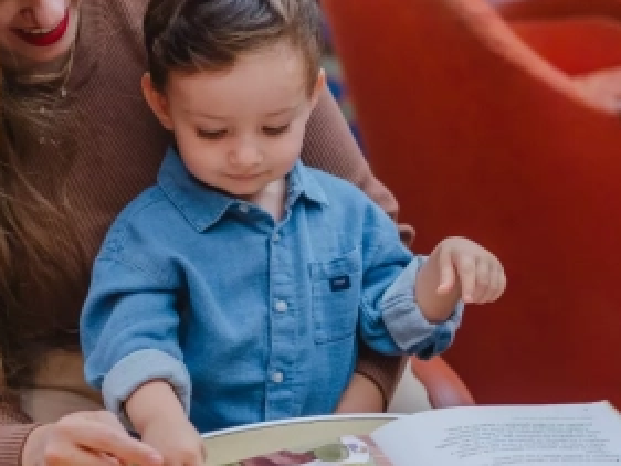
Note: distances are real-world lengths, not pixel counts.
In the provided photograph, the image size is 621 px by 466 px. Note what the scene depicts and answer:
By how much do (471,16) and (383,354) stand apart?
84cm

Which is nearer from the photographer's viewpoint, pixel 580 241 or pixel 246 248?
pixel 246 248

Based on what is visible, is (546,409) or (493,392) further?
(493,392)

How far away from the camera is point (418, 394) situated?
1878 mm

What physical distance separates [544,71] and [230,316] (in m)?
0.95

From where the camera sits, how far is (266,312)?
172 centimetres

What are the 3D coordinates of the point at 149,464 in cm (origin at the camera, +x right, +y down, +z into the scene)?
(-14, 20, 143)

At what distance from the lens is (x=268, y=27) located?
1.63m

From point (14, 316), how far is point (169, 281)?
206 mm

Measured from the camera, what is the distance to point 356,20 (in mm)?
2688

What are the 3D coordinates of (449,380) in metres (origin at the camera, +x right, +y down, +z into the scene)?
(0.16, 0.17, 1.85)

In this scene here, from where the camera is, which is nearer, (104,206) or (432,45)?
(104,206)

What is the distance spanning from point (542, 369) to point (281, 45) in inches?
47.1

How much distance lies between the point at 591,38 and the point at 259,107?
1623mm

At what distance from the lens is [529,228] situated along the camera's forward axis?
8.53ft

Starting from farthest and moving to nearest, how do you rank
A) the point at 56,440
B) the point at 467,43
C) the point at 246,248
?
1. the point at 467,43
2. the point at 246,248
3. the point at 56,440

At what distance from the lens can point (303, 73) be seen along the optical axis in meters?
1.67

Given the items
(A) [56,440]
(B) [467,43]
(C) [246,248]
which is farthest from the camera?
(B) [467,43]

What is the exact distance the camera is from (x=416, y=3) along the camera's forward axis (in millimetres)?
2529

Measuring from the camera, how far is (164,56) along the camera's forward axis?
167 centimetres

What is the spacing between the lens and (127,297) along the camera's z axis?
1674 millimetres

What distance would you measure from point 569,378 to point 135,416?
4.14 feet

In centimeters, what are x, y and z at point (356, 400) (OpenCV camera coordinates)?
(5, 18, 176)
